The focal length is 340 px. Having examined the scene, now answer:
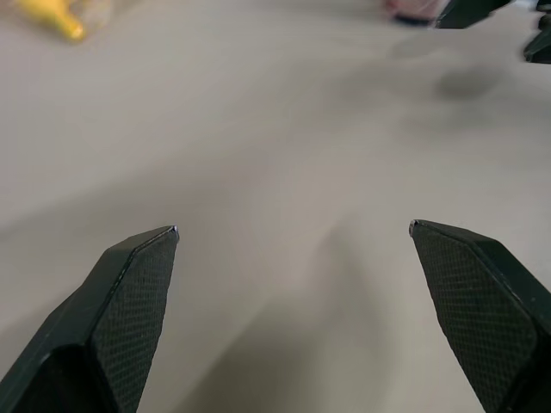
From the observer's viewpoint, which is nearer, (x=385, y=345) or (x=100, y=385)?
(x=100, y=385)

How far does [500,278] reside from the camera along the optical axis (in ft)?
0.211

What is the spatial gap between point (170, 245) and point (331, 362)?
62mm

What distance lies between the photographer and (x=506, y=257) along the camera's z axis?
0.069m

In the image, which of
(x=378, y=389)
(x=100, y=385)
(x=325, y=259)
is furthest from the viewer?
(x=325, y=259)

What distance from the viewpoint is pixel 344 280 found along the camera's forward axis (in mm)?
127

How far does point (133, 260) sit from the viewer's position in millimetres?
71

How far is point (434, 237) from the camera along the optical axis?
89 millimetres

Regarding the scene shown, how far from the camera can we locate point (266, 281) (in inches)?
4.85

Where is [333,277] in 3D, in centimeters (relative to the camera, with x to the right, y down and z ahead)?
(2.1, 2.7, 12.8)

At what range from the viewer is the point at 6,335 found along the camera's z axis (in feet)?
0.317

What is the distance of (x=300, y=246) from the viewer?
13.7cm

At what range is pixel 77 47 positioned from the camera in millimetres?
249

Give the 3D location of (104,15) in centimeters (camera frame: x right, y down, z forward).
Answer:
(-14.8, -16.5, 28.7)

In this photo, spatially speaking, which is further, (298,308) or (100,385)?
(298,308)

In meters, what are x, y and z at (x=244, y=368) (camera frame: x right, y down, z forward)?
(-0.010, 0.048, 0.100)

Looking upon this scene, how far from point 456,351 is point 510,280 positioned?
24mm

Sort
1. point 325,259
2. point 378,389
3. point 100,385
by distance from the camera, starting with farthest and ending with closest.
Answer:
point 325,259, point 378,389, point 100,385

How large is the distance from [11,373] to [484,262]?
87 millimetres

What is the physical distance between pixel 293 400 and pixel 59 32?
311mm

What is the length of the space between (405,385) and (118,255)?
88 mm

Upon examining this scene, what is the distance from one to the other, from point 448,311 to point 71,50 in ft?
0.949
